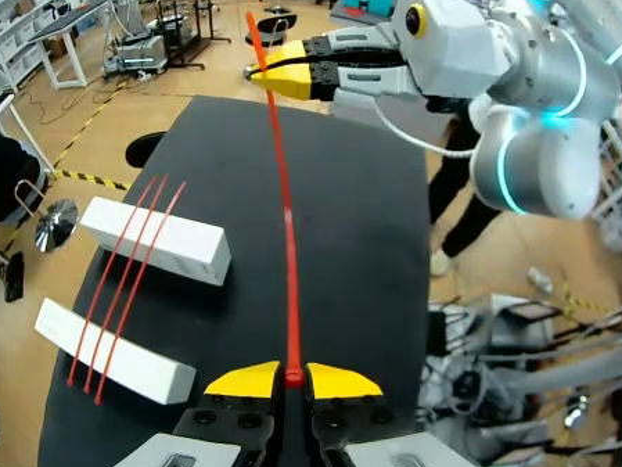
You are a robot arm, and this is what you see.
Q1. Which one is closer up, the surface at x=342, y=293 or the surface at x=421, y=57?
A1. The surface at x=421, y=57

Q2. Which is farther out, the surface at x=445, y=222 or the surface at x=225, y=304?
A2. The surface at x=445, y=222

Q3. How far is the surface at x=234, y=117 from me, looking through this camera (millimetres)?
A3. 732mm

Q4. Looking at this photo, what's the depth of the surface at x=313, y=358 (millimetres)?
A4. 470mm

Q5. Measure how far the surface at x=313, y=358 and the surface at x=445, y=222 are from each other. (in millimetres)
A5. 1480mm

